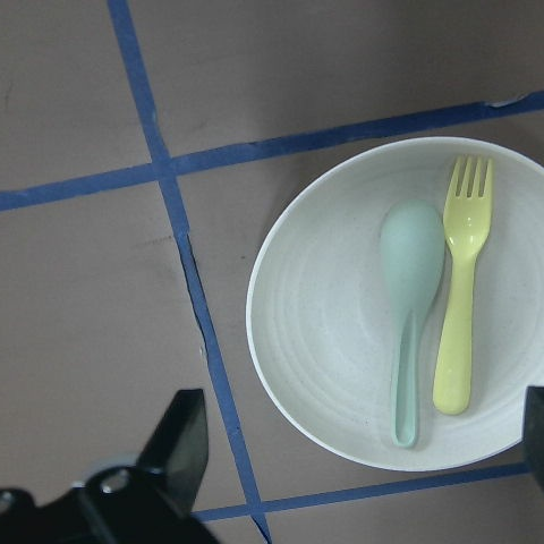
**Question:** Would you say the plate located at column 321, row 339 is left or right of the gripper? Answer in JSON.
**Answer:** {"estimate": "left"}

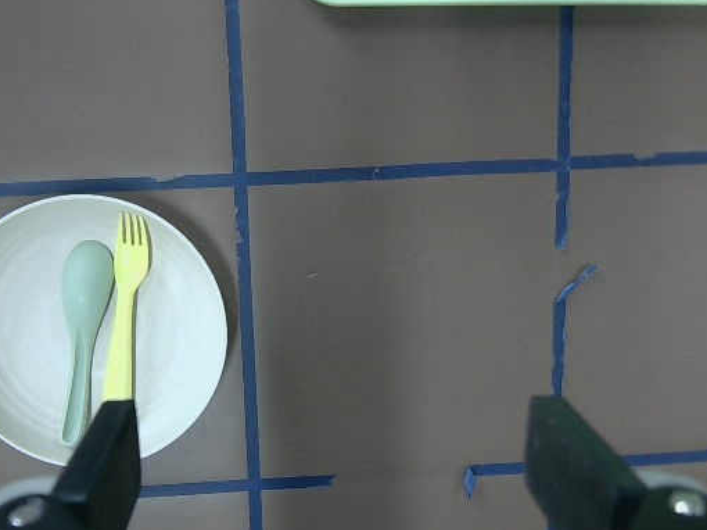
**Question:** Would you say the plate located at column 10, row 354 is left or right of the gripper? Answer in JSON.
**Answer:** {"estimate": "left"}

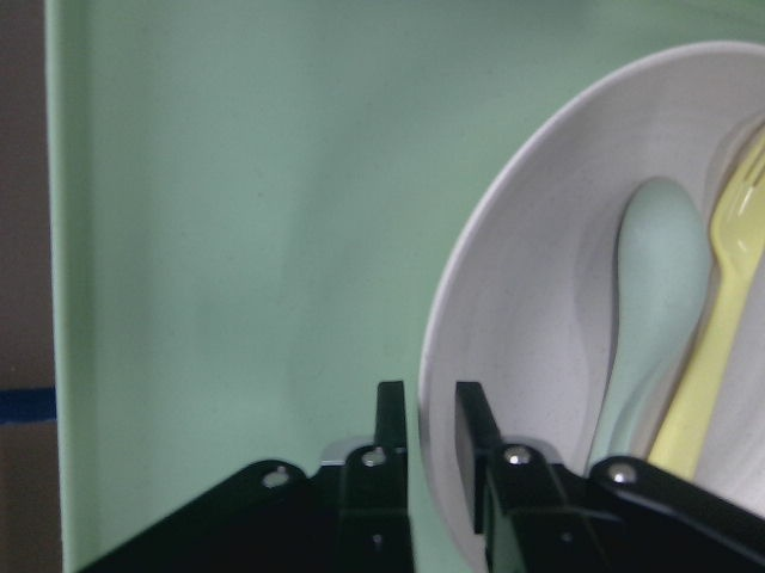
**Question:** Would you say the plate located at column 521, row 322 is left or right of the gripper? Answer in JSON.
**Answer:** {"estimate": "right"}

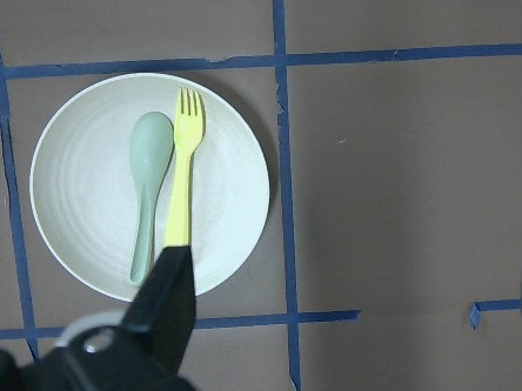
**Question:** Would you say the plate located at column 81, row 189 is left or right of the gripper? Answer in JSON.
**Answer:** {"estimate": "left"}

